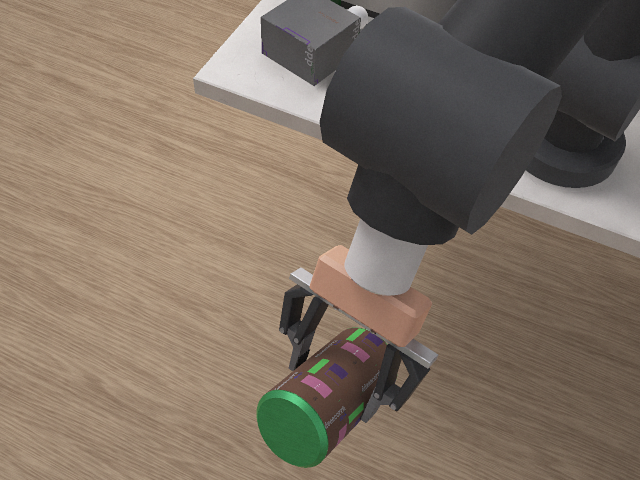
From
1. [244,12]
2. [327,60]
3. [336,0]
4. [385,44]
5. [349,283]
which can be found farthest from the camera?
[244,12]

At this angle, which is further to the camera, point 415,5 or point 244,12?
point 244,12

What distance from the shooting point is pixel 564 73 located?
2.396 ft

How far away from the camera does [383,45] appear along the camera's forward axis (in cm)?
40.2

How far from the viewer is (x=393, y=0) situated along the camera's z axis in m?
1.003

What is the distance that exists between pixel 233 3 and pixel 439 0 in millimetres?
1301

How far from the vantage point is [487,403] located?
1.417 meters

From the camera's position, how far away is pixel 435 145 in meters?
0.387

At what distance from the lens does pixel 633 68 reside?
2.305 feet

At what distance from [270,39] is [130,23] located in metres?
1.345

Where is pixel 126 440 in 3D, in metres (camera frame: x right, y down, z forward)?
(-0.379, 0.393, 1.341)

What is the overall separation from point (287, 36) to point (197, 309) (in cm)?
79.7

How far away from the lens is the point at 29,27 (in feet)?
6.736

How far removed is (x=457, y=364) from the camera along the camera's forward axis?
1466 mm

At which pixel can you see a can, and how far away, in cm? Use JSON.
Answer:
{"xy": [321, 398], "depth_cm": 51.0}

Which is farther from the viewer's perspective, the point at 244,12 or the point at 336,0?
the point at 244,12

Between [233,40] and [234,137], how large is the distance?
34.65 inches

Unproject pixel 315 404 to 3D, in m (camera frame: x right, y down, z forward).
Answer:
(-0.003, 0.121, 0.503)
